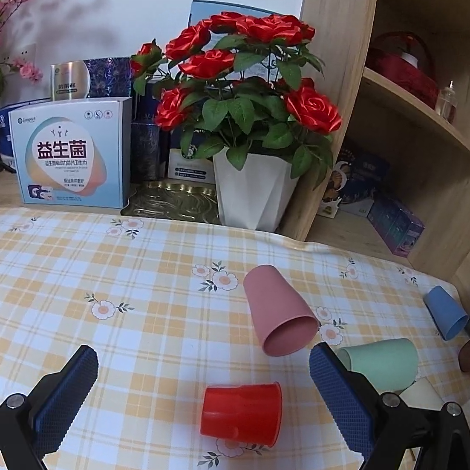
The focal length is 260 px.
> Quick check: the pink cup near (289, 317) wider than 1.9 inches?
Yes.
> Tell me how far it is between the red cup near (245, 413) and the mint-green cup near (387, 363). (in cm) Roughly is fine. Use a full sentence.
As the crow flies, the red cup near (245, 413) to the mint-green cup near (387, 363) is 19 centimetres.
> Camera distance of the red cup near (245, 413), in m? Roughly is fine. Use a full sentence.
Along the camera's viewing axis, the red cup near (245, 413) is 0.19 metres out.
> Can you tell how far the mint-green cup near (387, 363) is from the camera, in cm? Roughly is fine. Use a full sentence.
The mint-green cup near (387, 363) appears at a camera distance of 24 centimetres.
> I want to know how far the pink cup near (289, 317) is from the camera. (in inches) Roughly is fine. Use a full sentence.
Looking through the camera, the pink cup near (289, 317) is about 10 inches away.
